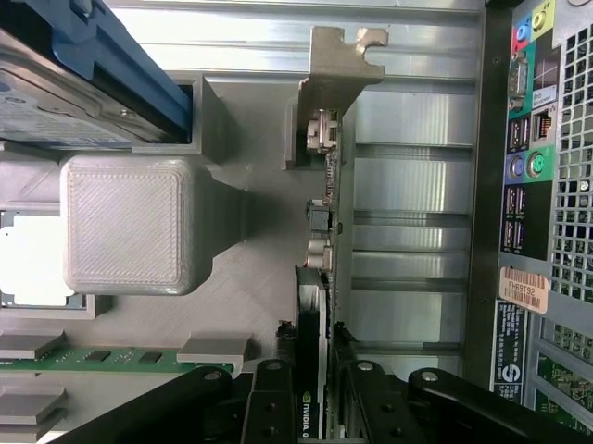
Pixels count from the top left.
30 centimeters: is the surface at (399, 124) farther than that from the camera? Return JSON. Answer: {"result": false}
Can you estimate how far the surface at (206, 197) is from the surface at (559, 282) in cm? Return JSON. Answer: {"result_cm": 15.7}
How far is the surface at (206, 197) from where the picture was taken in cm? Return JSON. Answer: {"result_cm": 8.3}
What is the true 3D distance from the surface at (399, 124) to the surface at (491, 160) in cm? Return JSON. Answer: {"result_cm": 5.5}
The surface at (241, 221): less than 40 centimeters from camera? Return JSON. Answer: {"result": true}
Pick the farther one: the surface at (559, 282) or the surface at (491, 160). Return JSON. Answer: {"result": "surface at (491, 160)"}
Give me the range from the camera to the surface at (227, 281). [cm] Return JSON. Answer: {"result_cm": 21.5}
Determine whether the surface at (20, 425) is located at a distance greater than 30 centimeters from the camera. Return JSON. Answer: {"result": false}
